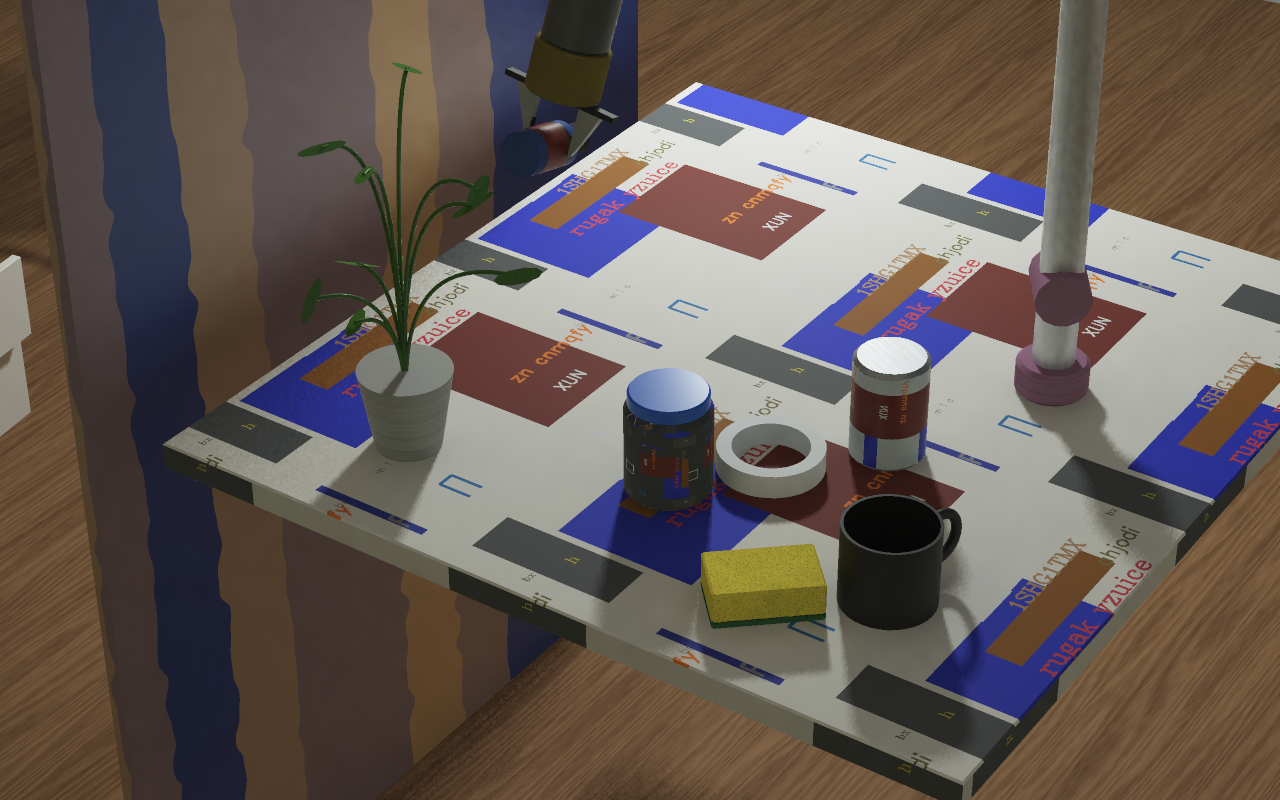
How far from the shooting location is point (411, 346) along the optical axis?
269.2 cm

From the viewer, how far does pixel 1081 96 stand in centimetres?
258.2

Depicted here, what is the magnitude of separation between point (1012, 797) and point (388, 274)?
40.12 inches

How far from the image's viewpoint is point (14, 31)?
5.222 metres

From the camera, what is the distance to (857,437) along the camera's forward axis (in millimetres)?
2655

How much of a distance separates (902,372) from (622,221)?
1.827 ft

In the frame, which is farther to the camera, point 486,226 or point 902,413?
point 486,226

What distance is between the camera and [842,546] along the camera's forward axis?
244.8cm

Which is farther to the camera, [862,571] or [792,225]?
[792,225]

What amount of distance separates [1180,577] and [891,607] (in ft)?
4.766

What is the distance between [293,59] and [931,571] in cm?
87.5

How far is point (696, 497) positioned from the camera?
260.3cm

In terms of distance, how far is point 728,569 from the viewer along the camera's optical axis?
247.0cm

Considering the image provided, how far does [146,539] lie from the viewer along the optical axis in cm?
288.1

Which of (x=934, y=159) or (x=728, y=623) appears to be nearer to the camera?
(x=728, y=623)

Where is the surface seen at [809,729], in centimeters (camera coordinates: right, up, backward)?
(14.3, -27.8, -236.4)

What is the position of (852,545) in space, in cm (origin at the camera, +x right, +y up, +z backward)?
(18.4, -12.6, -242.9)
